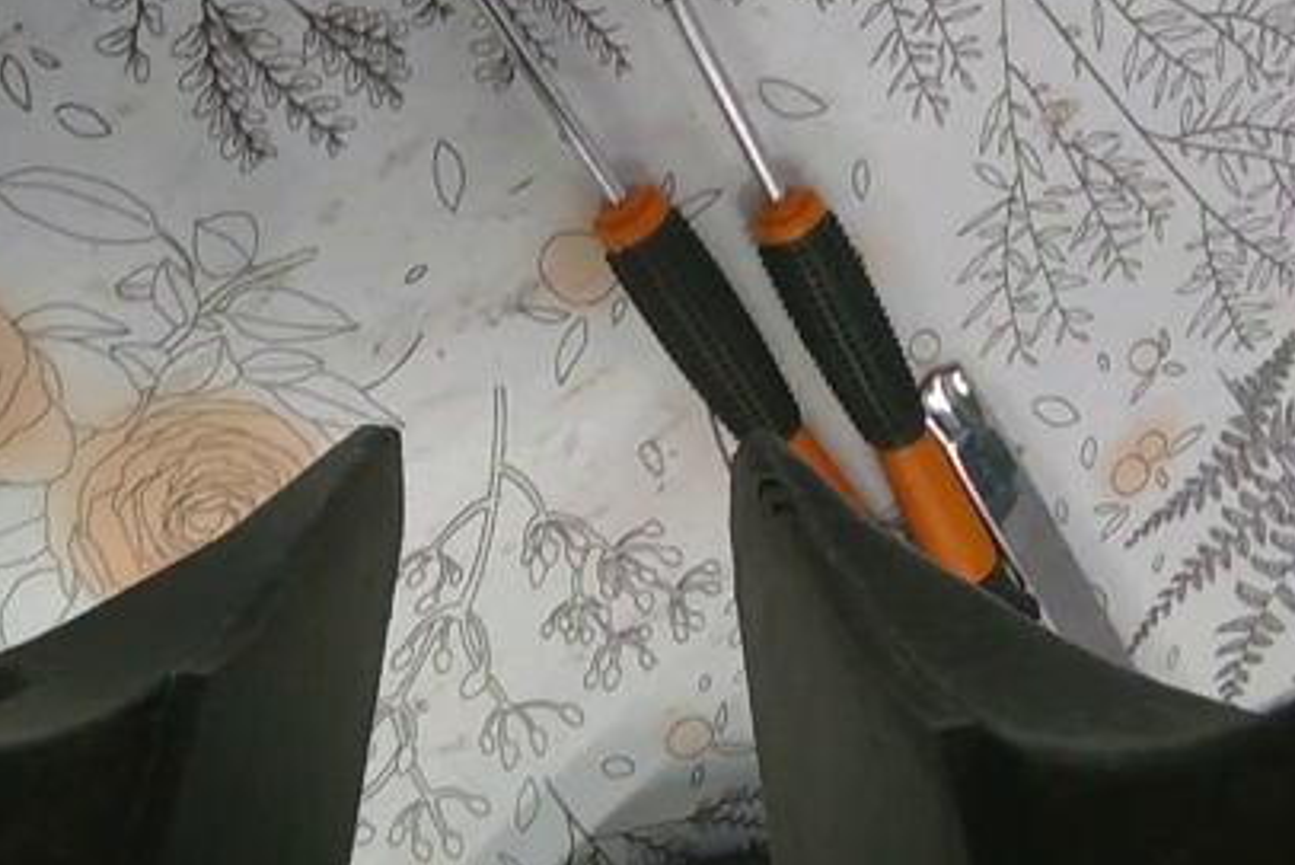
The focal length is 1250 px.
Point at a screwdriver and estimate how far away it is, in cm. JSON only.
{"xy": [814, 263], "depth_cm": 17.7}
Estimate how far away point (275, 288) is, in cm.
16.7
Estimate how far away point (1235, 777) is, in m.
0.04
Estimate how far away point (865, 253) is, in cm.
19.1
